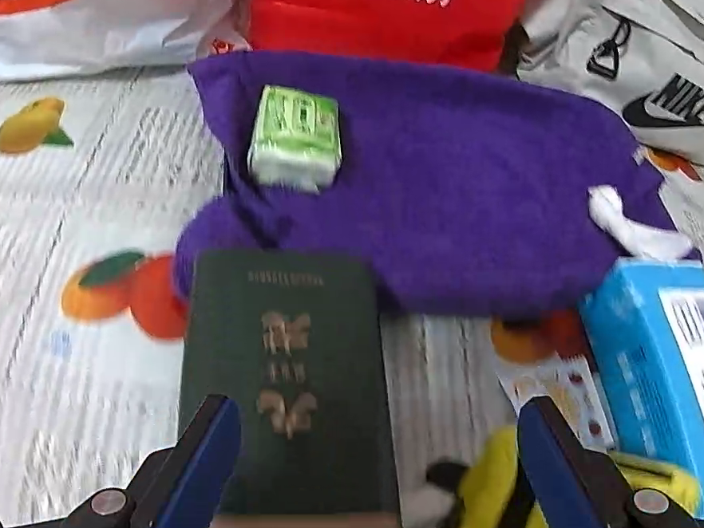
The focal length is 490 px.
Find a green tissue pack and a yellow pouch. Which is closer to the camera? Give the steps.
Green tissue pack: at (295, 138), depth ≈ 28.9 cm
Yellow pouch: at (507, 513), depth ≈ 17.8 cm
Compare the depths: 17.8 < 28.9
Closer: yellow pouch
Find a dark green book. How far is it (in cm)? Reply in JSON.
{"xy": [291, 385], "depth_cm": 17.3}
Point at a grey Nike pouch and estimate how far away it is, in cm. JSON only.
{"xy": [650, 74], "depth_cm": 39.7}
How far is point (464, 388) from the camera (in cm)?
26.1
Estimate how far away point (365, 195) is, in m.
0.316
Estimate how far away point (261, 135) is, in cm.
28.6
